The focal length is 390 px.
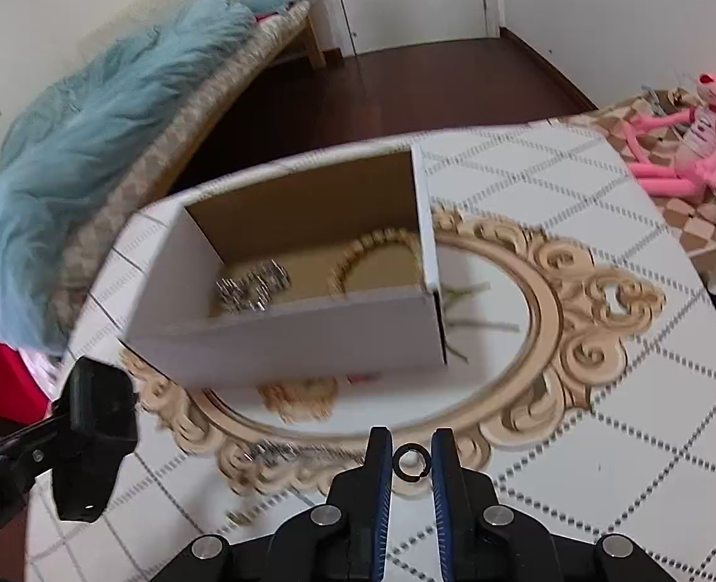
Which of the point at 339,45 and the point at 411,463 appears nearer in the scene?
the point at 411,463

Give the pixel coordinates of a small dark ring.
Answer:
(412, 459)

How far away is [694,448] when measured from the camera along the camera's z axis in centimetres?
13.9

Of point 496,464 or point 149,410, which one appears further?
point 149,410

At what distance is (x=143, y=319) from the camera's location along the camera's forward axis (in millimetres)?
219

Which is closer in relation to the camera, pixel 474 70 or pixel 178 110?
pixel 178 110

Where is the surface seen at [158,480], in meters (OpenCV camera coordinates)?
(-0.140, 0.120, 0.214)

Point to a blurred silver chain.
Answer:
(281, 452)

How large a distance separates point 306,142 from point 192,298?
49.99 inches

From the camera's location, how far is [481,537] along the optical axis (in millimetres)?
62

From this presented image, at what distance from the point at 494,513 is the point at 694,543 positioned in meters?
0.167

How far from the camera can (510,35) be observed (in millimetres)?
1758

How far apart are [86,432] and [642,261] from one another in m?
0.332

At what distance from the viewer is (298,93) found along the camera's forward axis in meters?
1.825

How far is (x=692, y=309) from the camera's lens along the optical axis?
0.188 meters

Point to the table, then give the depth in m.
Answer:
[634, 449], 0.152 m

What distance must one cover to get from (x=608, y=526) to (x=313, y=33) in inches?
95.59

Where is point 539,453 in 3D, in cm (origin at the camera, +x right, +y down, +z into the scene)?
(9.1, 8.1, 16.8)

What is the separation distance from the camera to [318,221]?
286 millimetres

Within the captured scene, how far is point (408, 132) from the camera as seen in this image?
50.49 inches
